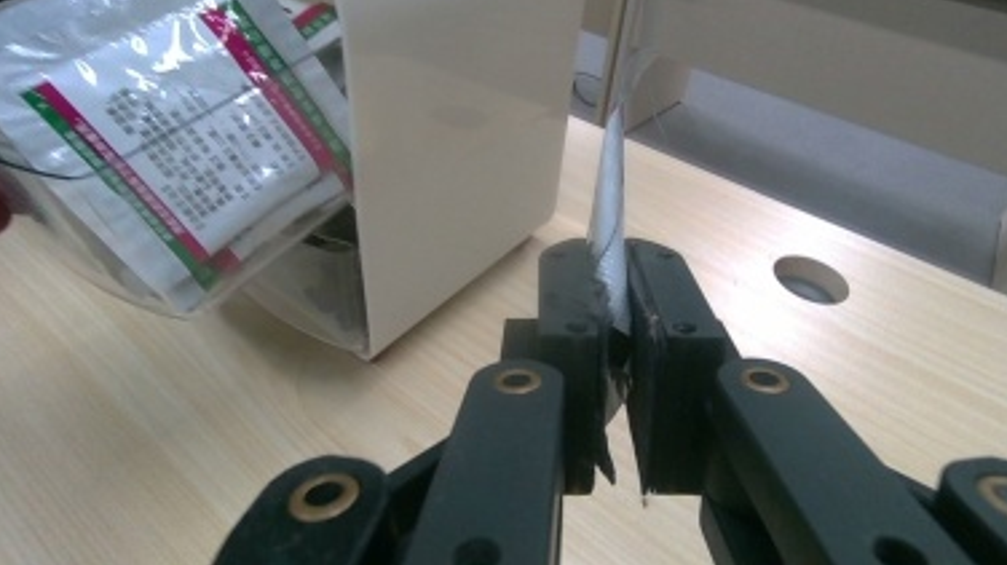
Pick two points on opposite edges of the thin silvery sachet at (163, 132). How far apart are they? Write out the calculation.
Physical size ~ 8.3 cm
Opposite edges: (61, 204), (301, 38)
Size in pixels = sqrt((301 - 61)**2 + (204 - 38)**2) = 292 px
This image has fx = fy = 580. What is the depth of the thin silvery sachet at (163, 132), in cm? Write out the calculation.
Depth = focal length * physical size / size in pixels = 580 * 8.3 / 292 = 16.5 cm
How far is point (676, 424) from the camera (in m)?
0.08
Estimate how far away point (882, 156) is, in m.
2.00
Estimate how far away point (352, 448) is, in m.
0.25
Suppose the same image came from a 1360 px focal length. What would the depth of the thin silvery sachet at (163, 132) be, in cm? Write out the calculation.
Depth = focal length * physical size / size in pixels = 1360 * 8.3 / 292 = 38.7 cm
